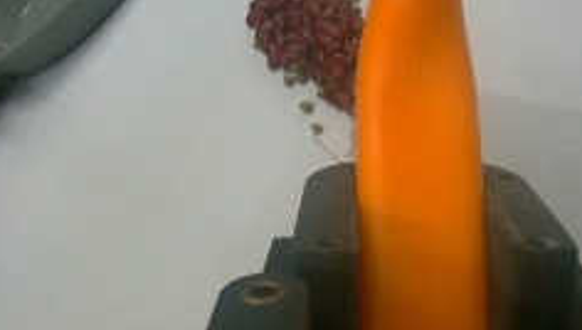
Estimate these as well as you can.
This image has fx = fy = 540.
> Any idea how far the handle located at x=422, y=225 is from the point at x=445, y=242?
5 millimeters
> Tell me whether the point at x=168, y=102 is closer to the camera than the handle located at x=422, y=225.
No
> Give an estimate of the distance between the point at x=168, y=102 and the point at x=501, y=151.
201 millimeters
